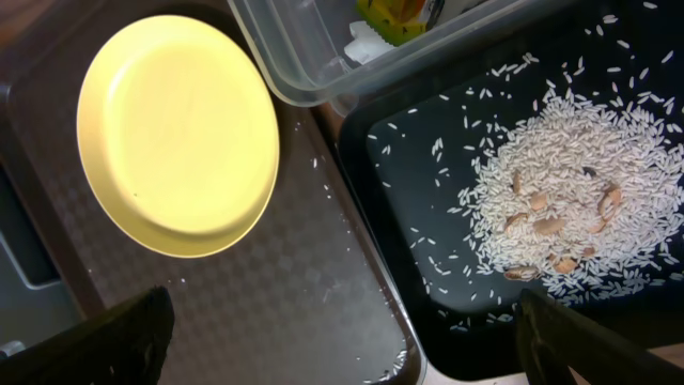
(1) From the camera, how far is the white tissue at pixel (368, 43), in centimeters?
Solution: 19.9
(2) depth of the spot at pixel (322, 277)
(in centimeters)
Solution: 27.4
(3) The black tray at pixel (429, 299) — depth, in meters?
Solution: 0.254
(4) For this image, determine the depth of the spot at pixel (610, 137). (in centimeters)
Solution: 20.7
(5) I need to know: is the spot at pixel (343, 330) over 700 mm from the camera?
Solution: No
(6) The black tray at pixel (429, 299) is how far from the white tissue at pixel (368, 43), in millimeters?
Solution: 181
